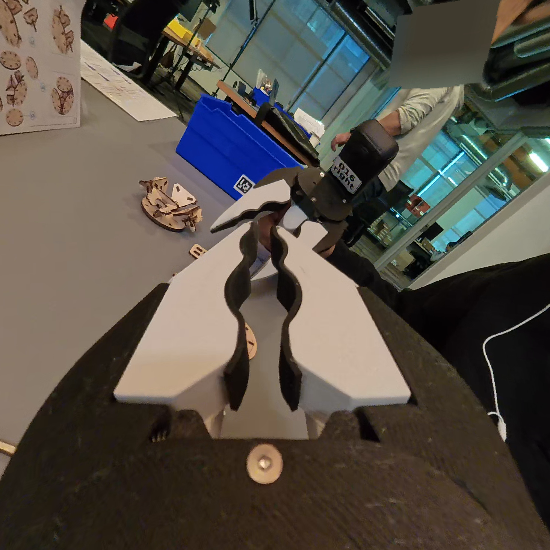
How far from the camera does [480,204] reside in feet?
13.940

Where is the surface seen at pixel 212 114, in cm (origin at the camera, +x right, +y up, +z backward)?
(-9.9, 25.4, -46.0)

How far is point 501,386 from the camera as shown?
0.298m

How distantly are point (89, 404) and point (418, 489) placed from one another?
0.063 meters

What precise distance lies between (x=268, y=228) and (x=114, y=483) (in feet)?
1.021

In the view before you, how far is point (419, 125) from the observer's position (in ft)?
5.725

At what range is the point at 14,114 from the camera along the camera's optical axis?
249 millimetres

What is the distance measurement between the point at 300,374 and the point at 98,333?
16.0 cm

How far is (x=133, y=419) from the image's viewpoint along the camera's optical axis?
61 mm

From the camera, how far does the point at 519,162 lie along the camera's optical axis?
3803mm

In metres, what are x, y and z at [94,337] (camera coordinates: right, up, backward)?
(-0.108, -0.036, -0.181)

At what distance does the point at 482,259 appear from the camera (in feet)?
9.437

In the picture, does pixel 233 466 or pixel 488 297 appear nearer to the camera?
pixel 233 466

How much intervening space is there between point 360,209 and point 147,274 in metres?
2.634

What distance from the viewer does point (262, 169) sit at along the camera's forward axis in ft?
1.618

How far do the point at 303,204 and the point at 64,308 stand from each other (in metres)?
0.235

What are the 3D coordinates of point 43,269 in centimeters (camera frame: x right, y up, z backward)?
(-14.6, 0.5, -18.8)

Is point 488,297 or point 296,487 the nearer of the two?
point 296,487

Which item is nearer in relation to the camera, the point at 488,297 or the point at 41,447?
the point at 41,447

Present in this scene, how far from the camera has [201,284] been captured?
9.6 cm

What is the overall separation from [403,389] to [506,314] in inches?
13.62
